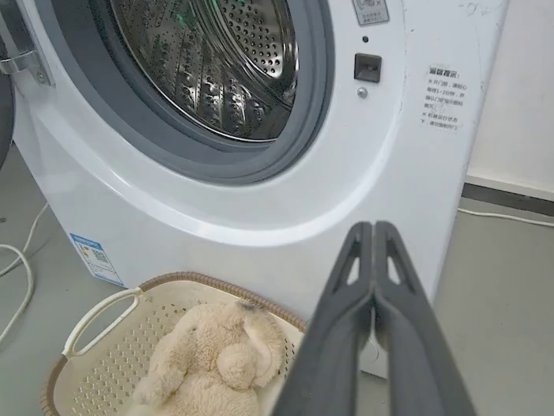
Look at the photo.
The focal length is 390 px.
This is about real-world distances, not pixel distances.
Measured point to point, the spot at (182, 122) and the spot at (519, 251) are 27.4 inches apart.
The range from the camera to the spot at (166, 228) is 22.6 inches.
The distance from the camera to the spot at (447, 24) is 9.7 inches.
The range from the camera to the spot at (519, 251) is 29.3 inches.
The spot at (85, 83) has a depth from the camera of 19.7 inches.
